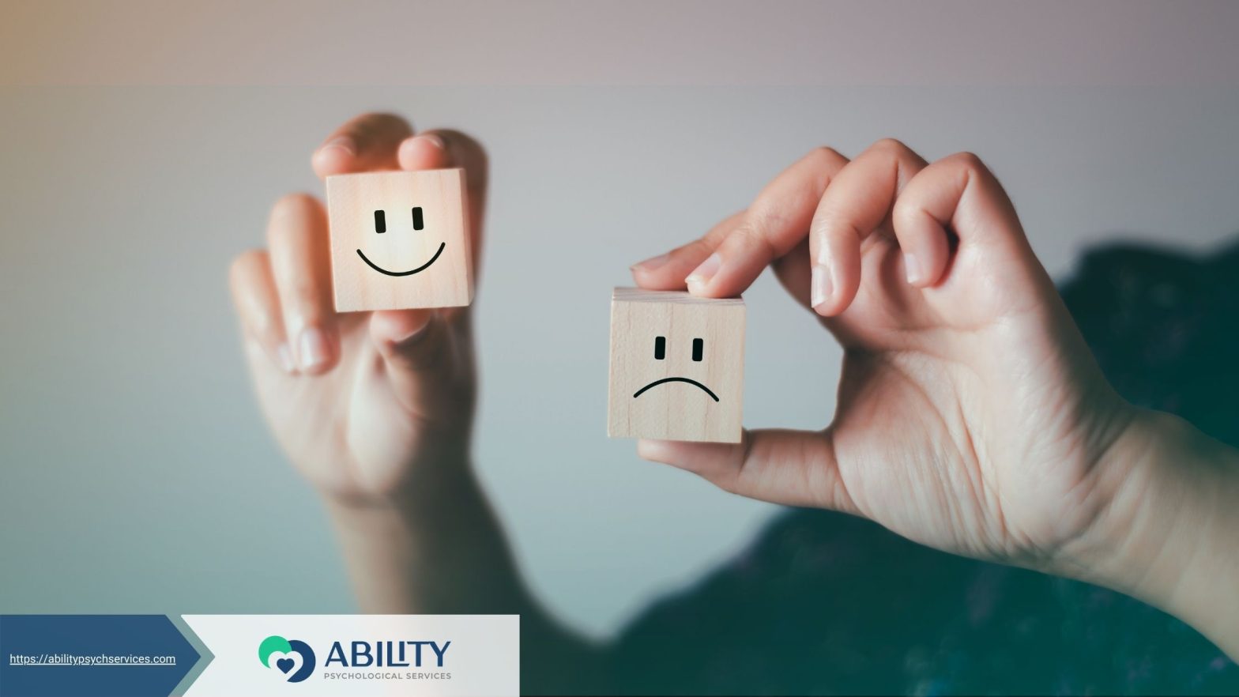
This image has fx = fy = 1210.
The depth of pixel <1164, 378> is 18.7 in.
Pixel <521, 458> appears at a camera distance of 18.6 in.
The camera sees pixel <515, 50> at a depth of 18.0 in.
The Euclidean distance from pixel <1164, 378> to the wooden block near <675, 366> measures 9.8 in.
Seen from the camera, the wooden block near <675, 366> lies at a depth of 12.7 in.
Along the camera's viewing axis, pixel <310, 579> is 19.0 in out.
